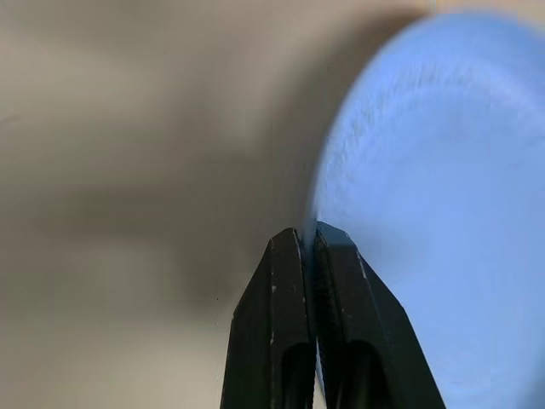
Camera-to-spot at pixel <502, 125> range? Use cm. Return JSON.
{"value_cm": 15.3}
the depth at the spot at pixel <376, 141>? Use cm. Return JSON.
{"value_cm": 12.1}
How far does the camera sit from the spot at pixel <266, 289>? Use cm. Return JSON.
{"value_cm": 6.9}
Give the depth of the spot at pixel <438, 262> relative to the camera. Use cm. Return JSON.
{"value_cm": 12.8}
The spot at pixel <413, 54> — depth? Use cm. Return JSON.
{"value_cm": 12.5}
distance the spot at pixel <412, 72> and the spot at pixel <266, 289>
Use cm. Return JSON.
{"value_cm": 10.5}
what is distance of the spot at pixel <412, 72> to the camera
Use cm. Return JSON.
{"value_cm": 12.7}
